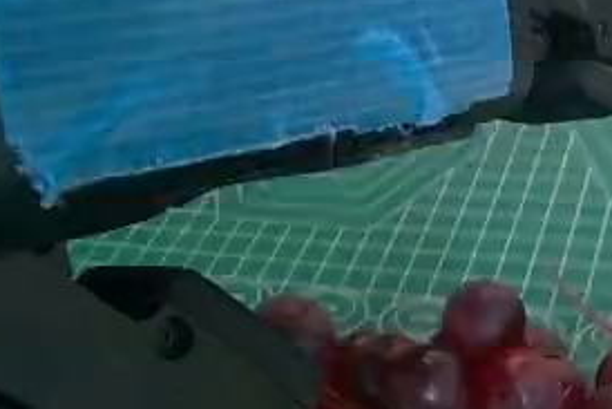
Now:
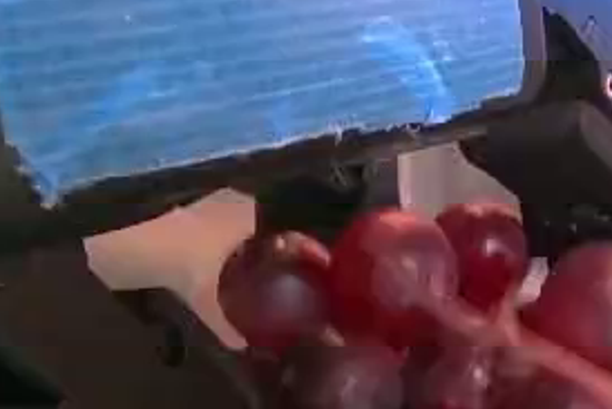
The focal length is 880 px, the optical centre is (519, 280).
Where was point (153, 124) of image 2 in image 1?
on the gripper
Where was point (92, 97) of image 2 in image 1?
on the gripper
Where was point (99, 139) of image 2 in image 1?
on the gripper
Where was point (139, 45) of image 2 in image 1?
on the gripper
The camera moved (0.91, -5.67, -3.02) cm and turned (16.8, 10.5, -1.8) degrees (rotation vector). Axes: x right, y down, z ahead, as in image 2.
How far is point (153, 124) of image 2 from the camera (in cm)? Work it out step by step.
Match in image 1: it moves with the camera, so can't triangulate
Estimated depth ≈ 5.4 cm
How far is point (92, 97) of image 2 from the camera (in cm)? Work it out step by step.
Match in image 1: it moves with the camera, so can't triangulate
Estimated depth ≈ 5.2 cm
